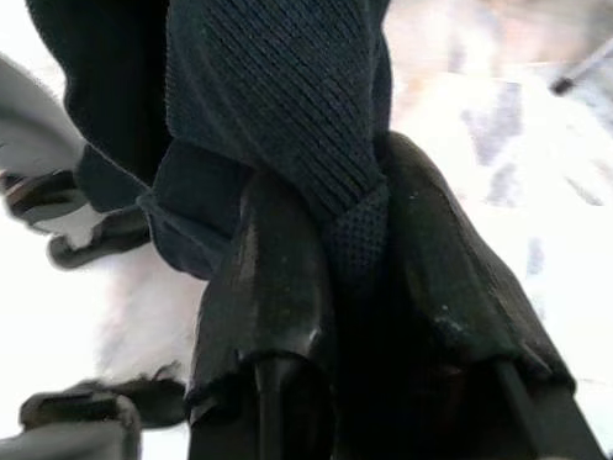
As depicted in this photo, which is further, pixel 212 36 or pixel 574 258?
pixel 574 258

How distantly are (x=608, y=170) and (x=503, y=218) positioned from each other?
23.5 centimetres

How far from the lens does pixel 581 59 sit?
991 millimetres

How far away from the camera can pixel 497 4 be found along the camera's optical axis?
1.006 meters

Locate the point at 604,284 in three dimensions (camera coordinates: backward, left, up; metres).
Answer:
(-0.878, -0.512, -0.093)

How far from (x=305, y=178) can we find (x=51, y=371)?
0.805 m

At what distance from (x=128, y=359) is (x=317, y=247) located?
77.0 cm

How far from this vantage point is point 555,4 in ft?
3.346

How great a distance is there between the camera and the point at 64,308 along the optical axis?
0.763 m

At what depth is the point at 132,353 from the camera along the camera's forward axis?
757mm

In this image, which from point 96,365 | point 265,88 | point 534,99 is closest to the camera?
point 265,88

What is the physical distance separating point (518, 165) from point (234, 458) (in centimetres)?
94.8

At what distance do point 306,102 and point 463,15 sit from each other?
3.489 feet

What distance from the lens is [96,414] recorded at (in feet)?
1.430

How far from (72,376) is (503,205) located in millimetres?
763

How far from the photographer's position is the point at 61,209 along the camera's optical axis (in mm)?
457

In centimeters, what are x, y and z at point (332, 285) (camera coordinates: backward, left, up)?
(-6.4, -0.3, -0.7)

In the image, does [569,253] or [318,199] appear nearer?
[318,199]

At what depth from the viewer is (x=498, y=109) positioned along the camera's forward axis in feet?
3.102

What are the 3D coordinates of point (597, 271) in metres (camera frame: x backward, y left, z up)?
(-0.883, -0.503, -0.072)

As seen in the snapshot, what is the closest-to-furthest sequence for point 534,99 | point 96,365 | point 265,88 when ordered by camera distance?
point 265,88 → point 96,365 → point 534,99

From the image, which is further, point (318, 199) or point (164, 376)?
point (164, 376)

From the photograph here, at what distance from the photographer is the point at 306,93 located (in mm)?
61
